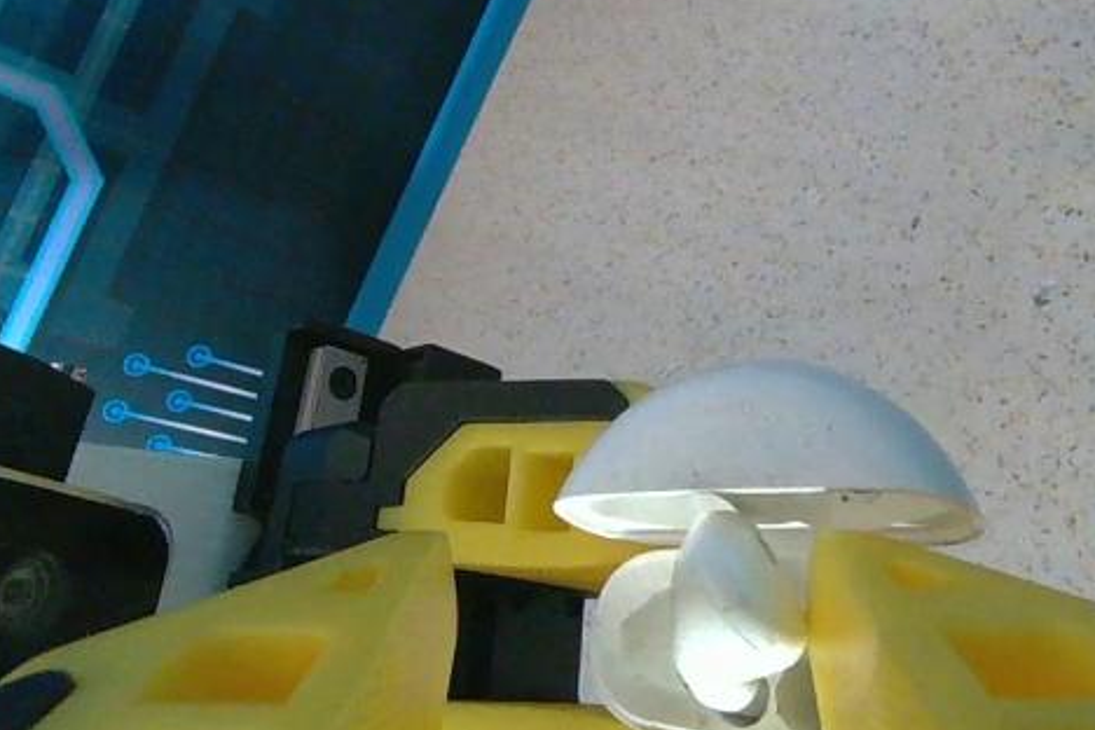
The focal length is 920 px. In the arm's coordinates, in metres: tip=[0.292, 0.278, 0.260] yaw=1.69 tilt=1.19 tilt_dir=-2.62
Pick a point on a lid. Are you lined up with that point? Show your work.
Lid: pixel (806, 448)
Spot straight below the gripper: (674, 584)
Error right in the picture ≈ 0.019 m
Error up in the picture ≈ 0.010 m
Picture right, in the arm's axes = (cos(yaw), sin(yaw)) = (cos(1.69), sin(1.69)) = (-0.119, 0.993)
Picture up, in the arm's axes = (-sin(yaw), cos(yaw)) = (-0.993, -0.119)
Move = error right × picture right + error up × picture up = 0.019 × (-0.119, 0.993) + 0.010 × (-0.993, -0.119) = (-0.012, 0.018) m
New position = tip + move = (0.292, 0.278) + (-0.012, 0.018) = (0.280, 0.296) m
Distance to move = √((-0.012)² + 0.018²) = 0.022 m
Lined up (within 0.02 m)? 0.022 ≥ 0.02, so no
